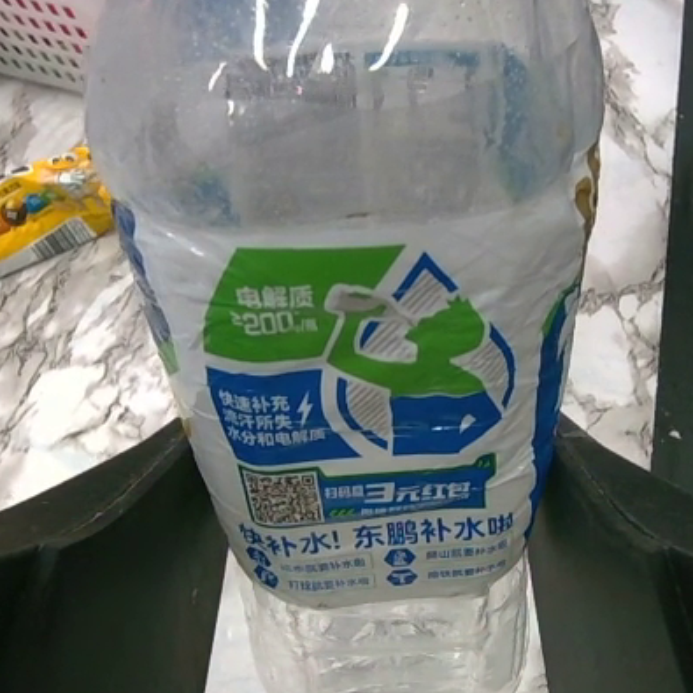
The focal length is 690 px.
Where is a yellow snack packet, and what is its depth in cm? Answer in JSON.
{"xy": [37, 211], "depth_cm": 35.0}
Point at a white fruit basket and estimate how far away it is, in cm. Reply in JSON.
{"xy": [16, 18], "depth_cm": 38.7}
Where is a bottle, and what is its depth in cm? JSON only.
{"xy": [344, 97], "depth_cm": 6.9}
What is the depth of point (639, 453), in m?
0.30
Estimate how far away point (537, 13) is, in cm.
7.6
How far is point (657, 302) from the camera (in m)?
0.35
